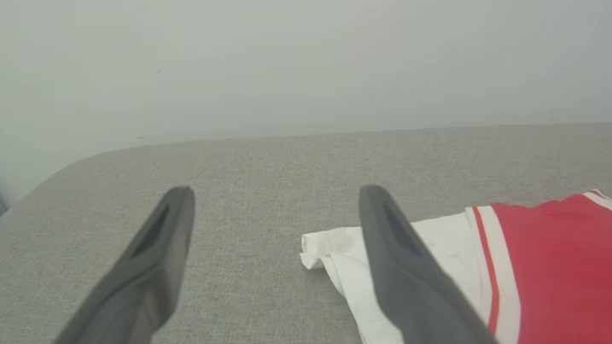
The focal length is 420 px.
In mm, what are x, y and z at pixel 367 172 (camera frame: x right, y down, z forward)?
(56, 0, 385)

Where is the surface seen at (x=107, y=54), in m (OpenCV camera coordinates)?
(-0.308, -0.183, 0.632)

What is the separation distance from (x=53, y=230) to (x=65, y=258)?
0.05 m

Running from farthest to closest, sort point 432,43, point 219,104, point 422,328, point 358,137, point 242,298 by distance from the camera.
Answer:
point 219,104
point 432,43
point 358,137
point 242,298
point 422,328

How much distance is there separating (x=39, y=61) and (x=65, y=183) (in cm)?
32.1

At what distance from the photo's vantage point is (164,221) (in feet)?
0.29

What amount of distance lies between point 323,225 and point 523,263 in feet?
0.45

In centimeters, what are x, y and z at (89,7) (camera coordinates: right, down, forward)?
(-32.1, -24.4, 59.7)

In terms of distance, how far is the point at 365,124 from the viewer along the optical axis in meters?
0.65

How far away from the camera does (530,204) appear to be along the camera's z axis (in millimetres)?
316

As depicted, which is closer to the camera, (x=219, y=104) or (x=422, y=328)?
(x=422, y=328)

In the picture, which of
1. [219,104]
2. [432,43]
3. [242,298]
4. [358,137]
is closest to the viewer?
[242,298]

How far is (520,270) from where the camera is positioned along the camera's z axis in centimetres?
25.8

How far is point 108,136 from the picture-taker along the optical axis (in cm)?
70.8

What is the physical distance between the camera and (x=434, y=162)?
39.0 cm

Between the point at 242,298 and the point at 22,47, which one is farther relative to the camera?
the point at 22,47

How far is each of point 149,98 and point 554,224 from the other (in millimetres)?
588

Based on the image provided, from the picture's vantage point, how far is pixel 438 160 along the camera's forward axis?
396 mm

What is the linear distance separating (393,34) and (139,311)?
0.57 metres

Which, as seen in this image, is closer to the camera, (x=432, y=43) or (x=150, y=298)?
(x=150, y=298)

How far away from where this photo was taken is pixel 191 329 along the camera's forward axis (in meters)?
0.25

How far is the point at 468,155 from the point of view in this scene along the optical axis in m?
0.40

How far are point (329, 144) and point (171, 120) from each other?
1.113ft
